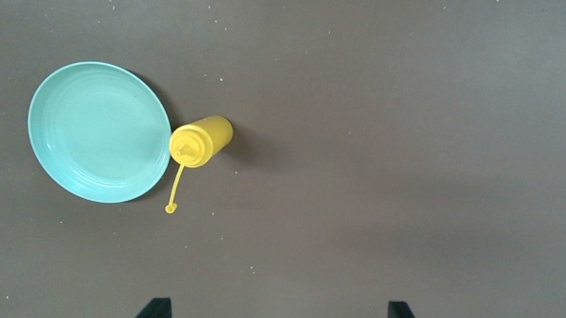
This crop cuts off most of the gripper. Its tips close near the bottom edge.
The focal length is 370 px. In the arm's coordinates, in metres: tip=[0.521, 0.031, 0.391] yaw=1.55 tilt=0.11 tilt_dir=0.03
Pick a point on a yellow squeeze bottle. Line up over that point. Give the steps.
Yellow squeeze bottle: pixel (197, 140)
Going straight down, the gripper lands at: (295, 157)
Offset right in the picture ~ -0.100 m
Offset up in the picture ~ 0.045 m
Picture right, in the arm's axes = (cos(yaw), sin(yaw)) = (cos(1.55), sin(1.55)) = (0.021, 1.000)
Picture up, in the arm's axes = (-sin(yaw), cos(yaw)) = (-1.000, 0.021)
Move = offset right * picture right + offset up * picture up = -0.100 * (0.021, 1.000) + 0.045 * (-1.000, 0.021) = (-0.047, -0.099) m
Goal = tip + move = (0.521, 0.031) + (-0.047, -0.099) = (0.474, -0.068) m
Distance to move = sqrt((-0.047)**2 + (-0.099)**2) = 0.110 m
Lined up before moving (within 0.02 m)? 0.110 >= 0.02, so no
